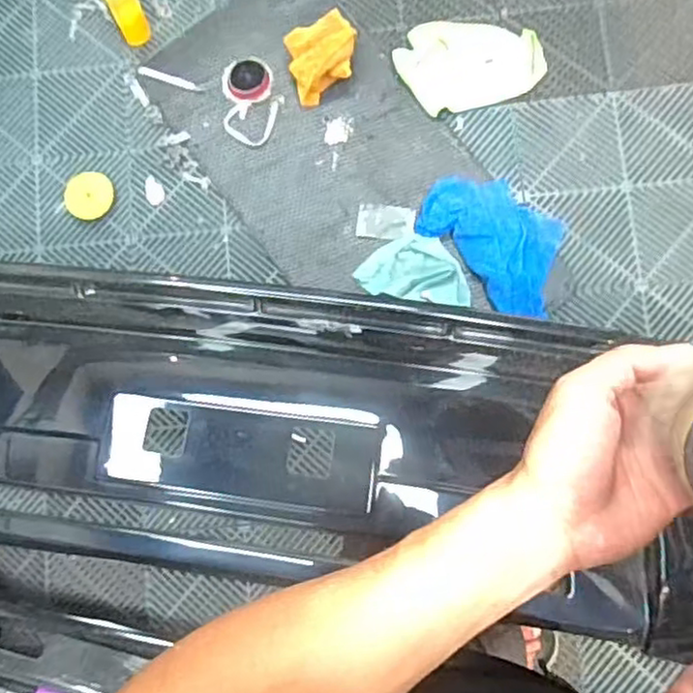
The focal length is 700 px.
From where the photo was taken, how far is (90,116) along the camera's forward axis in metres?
1.424

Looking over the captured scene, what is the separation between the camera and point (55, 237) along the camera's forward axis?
54.07 inches

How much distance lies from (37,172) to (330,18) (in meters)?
0.656

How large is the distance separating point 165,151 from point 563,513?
1258mm

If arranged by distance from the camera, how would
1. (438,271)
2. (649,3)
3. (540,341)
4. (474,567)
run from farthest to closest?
(649,3)
(438,271)
(540,341)
(474,567)

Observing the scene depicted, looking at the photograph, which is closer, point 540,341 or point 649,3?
point 540,341

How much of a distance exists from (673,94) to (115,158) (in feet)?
3.626

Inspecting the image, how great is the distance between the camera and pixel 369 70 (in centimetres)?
142.5

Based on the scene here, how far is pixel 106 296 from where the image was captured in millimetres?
910

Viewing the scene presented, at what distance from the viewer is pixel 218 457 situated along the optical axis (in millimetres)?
862

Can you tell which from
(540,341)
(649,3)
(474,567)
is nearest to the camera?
(474,567)

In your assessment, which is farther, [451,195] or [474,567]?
[451,195]

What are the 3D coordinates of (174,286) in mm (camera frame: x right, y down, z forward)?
(-224, -78, 894)

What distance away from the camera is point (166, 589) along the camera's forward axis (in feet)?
4.183

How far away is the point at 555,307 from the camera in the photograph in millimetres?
1310

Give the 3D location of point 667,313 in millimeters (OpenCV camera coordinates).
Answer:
(600, -60, 1370)

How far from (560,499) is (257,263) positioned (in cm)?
107.0

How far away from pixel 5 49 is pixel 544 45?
1.102 metres

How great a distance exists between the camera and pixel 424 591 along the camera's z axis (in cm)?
33.6

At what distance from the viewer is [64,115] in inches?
55.85

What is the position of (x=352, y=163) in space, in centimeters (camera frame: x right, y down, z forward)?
(0.9, -36.2, 141.1)

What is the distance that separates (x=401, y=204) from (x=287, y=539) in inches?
27.62

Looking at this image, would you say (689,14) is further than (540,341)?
Yes
